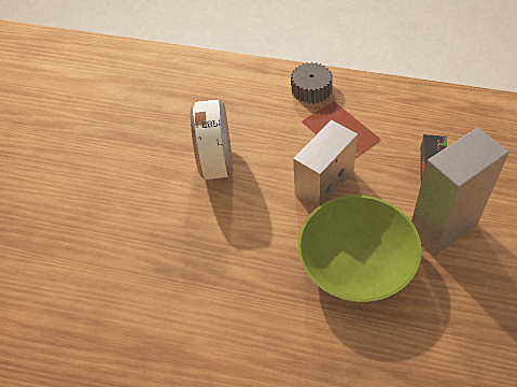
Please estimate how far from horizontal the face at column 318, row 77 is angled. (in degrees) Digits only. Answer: 1
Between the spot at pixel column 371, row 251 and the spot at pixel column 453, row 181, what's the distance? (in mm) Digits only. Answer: 132
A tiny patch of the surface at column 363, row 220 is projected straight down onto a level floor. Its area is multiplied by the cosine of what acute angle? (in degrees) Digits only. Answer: 41
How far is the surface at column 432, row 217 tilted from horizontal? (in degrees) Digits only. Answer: 90
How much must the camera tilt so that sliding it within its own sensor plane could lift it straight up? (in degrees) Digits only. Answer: 53
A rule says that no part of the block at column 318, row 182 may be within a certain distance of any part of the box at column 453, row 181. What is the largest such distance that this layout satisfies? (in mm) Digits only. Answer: 93
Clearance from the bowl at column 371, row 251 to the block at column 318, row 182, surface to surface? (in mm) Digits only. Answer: 15
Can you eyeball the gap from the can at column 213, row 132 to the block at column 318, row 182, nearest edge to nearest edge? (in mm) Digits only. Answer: 68
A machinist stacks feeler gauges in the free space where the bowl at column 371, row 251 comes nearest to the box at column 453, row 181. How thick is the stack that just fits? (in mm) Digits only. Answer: 6
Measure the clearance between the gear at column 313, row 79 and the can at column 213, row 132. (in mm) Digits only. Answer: 103
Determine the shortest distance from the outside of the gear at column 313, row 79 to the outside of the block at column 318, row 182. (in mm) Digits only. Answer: 90
